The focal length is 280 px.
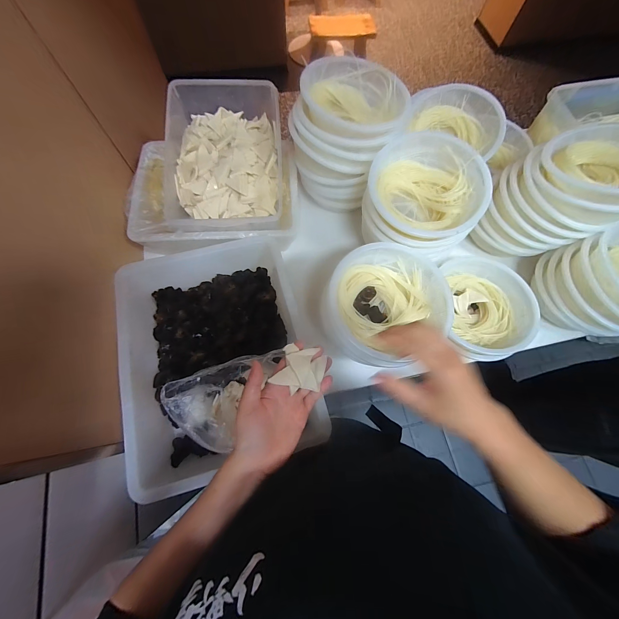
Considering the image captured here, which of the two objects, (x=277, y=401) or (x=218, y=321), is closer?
(x=277, y=401)

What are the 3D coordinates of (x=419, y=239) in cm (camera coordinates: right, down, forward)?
(17.3, -11.0, 43.2)

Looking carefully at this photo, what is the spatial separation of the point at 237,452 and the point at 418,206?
0.46 metres

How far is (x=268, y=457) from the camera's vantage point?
0.28 m

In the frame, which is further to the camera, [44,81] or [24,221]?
[44,81]

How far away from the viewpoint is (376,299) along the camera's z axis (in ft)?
1.54

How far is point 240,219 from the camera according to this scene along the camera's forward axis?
521mm

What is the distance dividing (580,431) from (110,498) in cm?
105.7

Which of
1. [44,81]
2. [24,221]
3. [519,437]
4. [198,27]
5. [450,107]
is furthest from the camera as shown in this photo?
[198,27]

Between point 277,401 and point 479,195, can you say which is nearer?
point 277,401

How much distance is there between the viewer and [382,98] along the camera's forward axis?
0.50m

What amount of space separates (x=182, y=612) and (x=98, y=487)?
230mm

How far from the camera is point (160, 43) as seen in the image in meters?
1.50

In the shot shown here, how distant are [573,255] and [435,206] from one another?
0.850 ft

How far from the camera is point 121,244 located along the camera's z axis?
1.710 feet

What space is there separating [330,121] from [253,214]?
208 mm

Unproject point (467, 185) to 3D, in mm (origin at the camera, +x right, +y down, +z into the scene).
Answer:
(259, -204, 452)

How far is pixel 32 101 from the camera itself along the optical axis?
1.266ft

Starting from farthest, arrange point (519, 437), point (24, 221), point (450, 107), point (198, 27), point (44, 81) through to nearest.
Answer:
point (198, 27) → point (450, 107) → point (44, 81) → point (24, 221) → point (519, 437)

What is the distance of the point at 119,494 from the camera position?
1.186 feet

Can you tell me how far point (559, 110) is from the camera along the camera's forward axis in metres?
0.59

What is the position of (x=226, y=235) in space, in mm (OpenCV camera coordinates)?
(-148, -133, 495)

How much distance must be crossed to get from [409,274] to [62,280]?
52.4 cm
